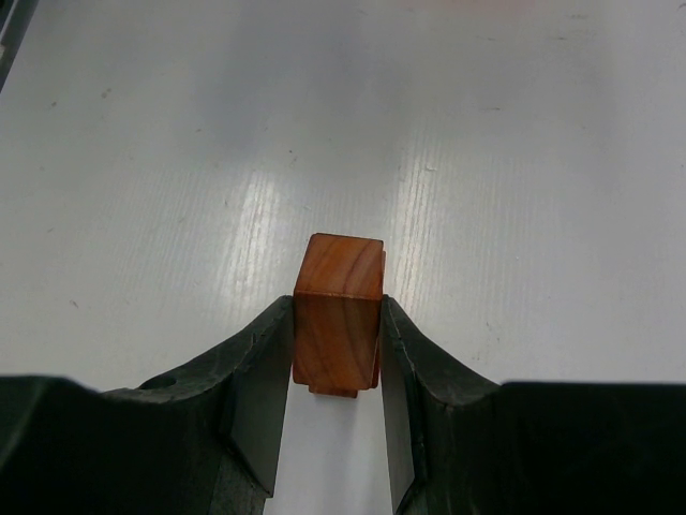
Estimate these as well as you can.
What's the depth of the topmost reddish-brown block near (340, 306) in this frame? [mm] Answer: 140
Can you tell how far pixel (522, 61) is from the camera? [mm] Answer: 327
How far from pixel (556, 216) is the topmost reddish-brown block near (340, 306)? [mm] Answer: 216
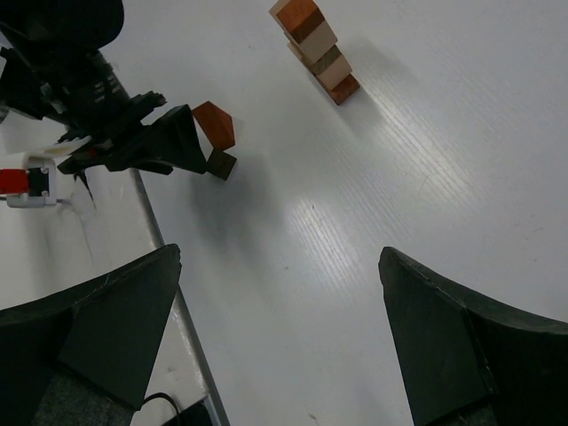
What's the depth of pixel (340, 153) in this frame? [mm] Answer: 353
Can you tell how far the wood block tower near (316, 46) is from the camera? [mm] Answer: 301
How far from the wedge near (215, 124) is the cube near (222, 163)? [mm] Answer: 48
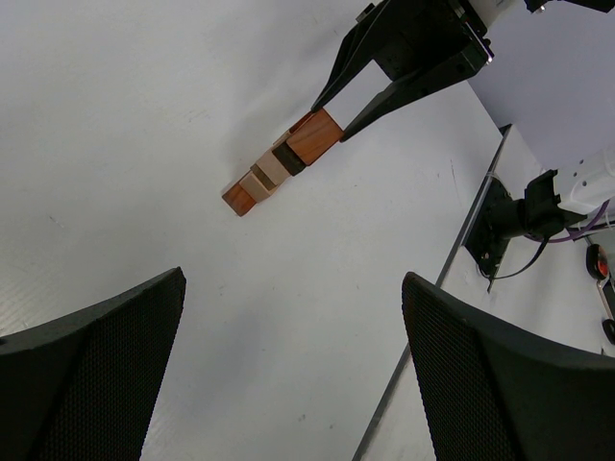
What's the depth of the tower near (274, 172) in this frame? [mm] Answer: 348
Can you tell how far pixel (592, 18) is from the camera? [mm] Answer: 637
How far from the tower near (274, 172) is pixel (506, 212)? [mm] Answer: 469
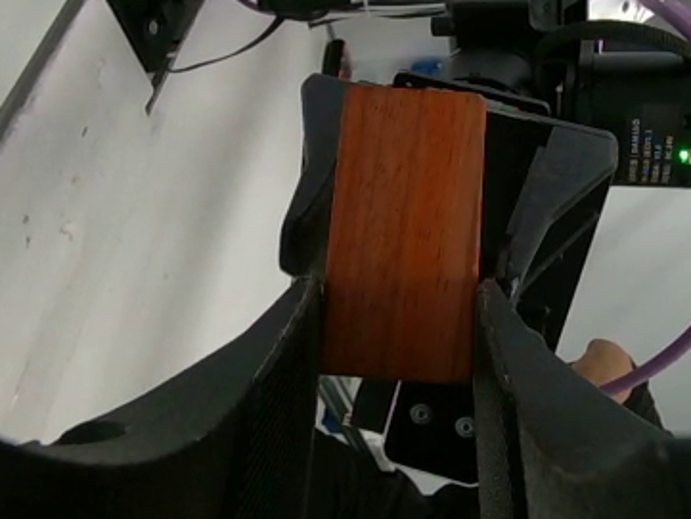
What's the depth of pixel (680, 284) in this frame? [mm] Answer: 1546
Can you tell how far pixel (603, 292) is from the camera? [mm] Answer: 1619
How far from pixel (496, 144) is the block near (404, 232)? [mm] Answer: 86
